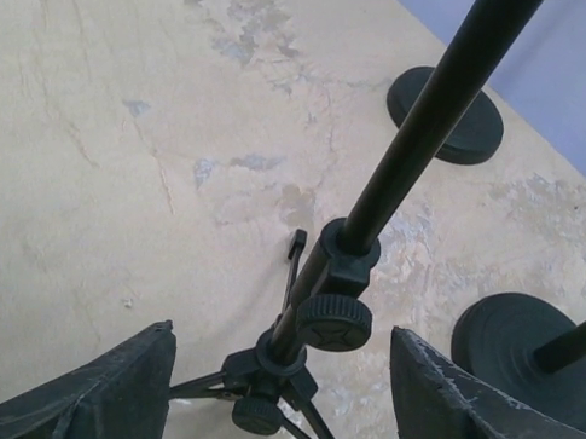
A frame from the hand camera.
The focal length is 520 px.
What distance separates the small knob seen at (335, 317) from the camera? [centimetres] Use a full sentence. From the viewpoint of this photo, the small knob seen at (335, 317) is 14.4 centimetres away.
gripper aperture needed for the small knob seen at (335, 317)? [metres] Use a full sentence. The small knob seen at (335, 317) has a width of 0.021 metres.
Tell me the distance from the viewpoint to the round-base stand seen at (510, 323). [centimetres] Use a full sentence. In this image, the depth of the round-base stand seen at (510, 323) is roughly 34.5 centimetres.
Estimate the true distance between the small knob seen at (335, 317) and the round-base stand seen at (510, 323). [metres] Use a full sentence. A straight line from the small knob seen at (335, 317) to the round-base stand seen at (510, 323) would be 0.240 metres long.
